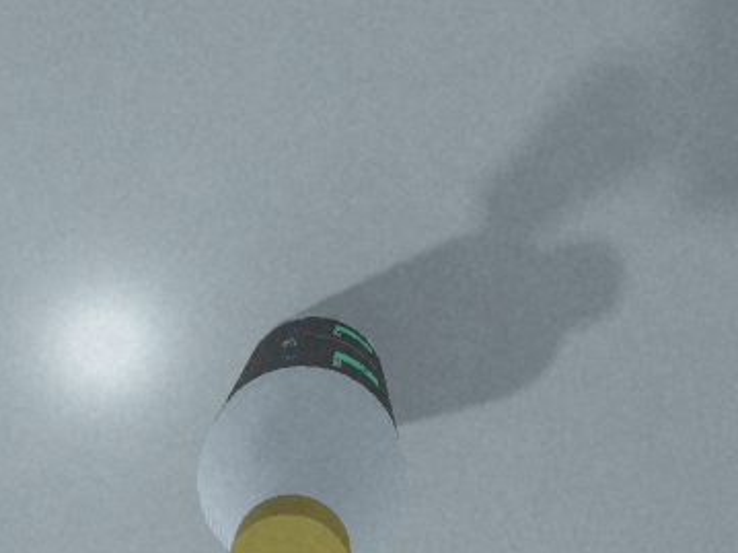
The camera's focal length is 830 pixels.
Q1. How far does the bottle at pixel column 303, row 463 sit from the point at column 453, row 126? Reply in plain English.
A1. A string stretched from the point at column 453, row 126 to the bottle at pixel column 303, row 463 would measure 0.214 metres.

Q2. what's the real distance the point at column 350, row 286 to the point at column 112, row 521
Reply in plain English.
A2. The distance of the point at column 350, row 286 from the point at column 112, row 521 is about 0.169 metres.

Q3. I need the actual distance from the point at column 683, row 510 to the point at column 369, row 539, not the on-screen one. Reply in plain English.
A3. The straight-line distance between the point at column 683, row 510 and the point at column 369, row 539 is 0.238 metres.

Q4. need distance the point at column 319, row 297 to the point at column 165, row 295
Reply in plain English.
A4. The distance from the point at column 319, row 297 to the point at column 165, row 295 is 0.074 metres.

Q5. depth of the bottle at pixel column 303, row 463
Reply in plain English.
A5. In this image, the depth of the bottle at pixel column 303, row 463 is roughly 0.221 metres.

